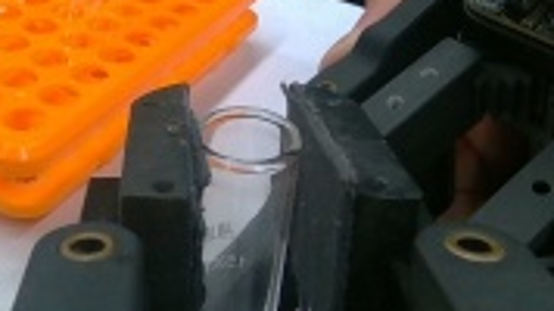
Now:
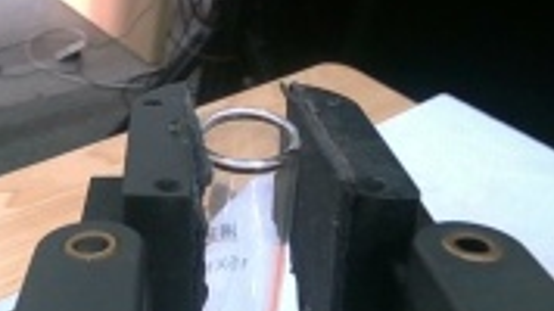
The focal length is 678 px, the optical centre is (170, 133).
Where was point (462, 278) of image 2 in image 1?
on the gripper
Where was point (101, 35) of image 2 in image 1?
out of view
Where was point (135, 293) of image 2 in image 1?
on the gripper
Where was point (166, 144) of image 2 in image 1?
on the gripper
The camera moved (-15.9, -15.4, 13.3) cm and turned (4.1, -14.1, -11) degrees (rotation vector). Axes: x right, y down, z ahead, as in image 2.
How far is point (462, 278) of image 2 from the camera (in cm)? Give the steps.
Match in image 1: it moves with the camera, so can't triangulate
Estimated depth ≈ 6.8 cm
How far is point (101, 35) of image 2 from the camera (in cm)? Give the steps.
Match in image 1: out of view, so can't triangulate
Estimated depth ≈ 206.7 cm
